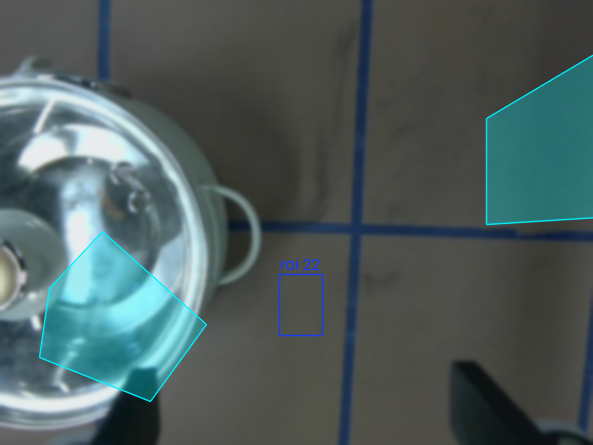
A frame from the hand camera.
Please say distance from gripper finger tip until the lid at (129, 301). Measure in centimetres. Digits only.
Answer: 25.1
